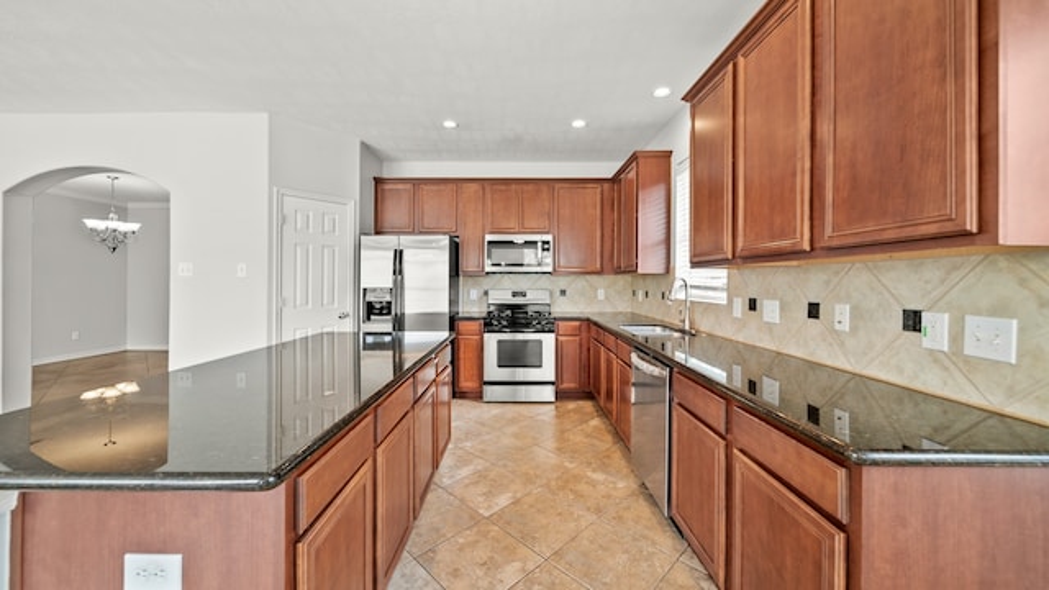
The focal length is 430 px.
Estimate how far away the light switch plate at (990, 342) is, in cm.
119.6
